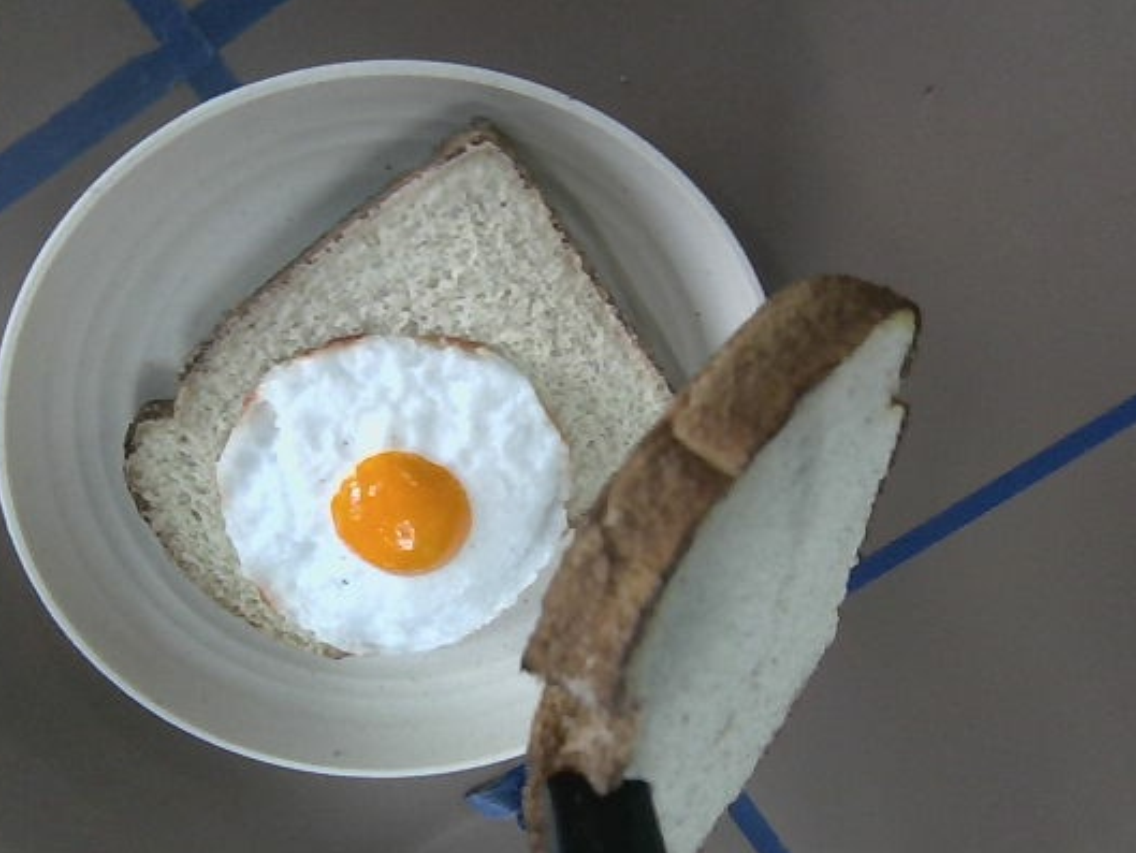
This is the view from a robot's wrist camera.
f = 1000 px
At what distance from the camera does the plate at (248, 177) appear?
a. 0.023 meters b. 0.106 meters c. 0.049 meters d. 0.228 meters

d

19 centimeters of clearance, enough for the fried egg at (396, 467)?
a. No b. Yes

b

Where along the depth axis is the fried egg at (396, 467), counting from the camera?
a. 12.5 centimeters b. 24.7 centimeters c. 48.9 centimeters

b

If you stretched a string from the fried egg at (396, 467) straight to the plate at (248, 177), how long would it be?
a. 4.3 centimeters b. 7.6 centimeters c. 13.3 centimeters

b

